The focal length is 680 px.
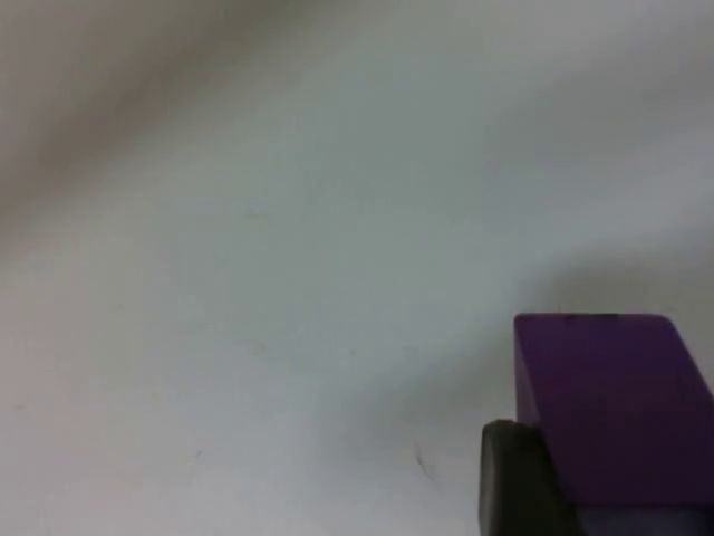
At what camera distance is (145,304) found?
0.181 meters

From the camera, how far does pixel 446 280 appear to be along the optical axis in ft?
0.584

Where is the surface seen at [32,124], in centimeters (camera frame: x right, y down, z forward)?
(-8.8, -4.4, 18.7)

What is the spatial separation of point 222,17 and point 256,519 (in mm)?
134

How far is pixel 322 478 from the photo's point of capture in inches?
6.91

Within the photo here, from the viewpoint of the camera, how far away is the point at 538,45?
0.182 m

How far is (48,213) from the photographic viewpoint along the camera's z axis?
0.185 metres

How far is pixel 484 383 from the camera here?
176 mm

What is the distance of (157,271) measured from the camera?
18.2 cm

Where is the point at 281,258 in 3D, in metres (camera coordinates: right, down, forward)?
(-0.020, -0.008, 0.180)

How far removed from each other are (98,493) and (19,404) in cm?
3.1

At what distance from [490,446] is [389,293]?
7.6 cm

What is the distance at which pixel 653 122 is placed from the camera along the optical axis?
179 mm

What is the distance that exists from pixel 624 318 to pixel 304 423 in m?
0.084
